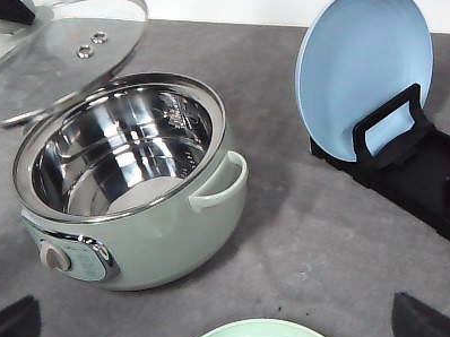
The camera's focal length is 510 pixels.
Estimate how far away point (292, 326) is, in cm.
48.0
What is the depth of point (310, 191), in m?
0.622
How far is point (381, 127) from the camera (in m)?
0.618
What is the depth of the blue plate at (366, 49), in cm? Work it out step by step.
Real span: about 18.8 cm
Opposite edges: (302, 116), (422, 15)
Span in the image = sqrt((422 - 302)^2 + (116 - 15)^2) = 157 px
Distance = focal length * real span / span in the image = 510 * 18.8 / 157 = 61.1 cm
